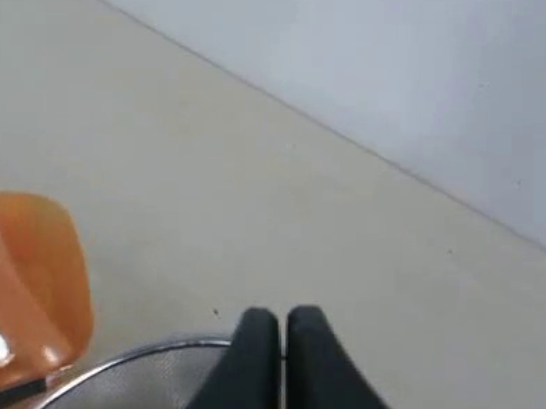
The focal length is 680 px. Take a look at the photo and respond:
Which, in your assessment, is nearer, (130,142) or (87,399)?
(87,399)

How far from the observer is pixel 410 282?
0.51 metres

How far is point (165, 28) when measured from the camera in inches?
27.66

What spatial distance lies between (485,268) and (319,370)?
46.7cm

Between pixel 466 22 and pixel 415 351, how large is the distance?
0.746 feet

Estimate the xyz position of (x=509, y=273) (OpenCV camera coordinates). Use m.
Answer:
(0.182, 0.053, 0.529)

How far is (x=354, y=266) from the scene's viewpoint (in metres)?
0.52

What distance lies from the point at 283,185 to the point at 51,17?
0.38 metres

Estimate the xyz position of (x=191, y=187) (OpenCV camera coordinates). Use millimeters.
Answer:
(-68, -14, 572)

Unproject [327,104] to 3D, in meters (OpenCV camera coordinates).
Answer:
(0.048, -0.088, 0.599)

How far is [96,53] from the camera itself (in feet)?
2.36

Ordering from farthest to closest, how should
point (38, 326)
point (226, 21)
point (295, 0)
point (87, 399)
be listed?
point (226, 21)
point (295, 0)
point (87, 399)
point (38, 326)

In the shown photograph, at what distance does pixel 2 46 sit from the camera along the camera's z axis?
28.60 inches

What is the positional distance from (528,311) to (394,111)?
0.18 m

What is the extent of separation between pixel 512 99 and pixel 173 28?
14.37 inches

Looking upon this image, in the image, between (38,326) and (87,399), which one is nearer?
(38,326)

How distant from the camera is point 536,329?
496mm

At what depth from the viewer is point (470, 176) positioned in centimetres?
53.8

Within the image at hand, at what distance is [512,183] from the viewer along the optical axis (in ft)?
1.69

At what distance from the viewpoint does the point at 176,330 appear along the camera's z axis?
474 millimetres

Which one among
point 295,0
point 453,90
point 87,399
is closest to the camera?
point 87,399

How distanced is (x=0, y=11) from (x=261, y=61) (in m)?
0.35
